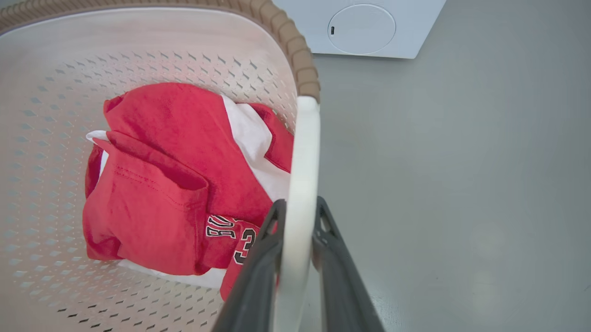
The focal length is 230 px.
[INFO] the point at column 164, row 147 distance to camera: 17 centimetres
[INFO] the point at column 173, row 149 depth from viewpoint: 17 centimetres
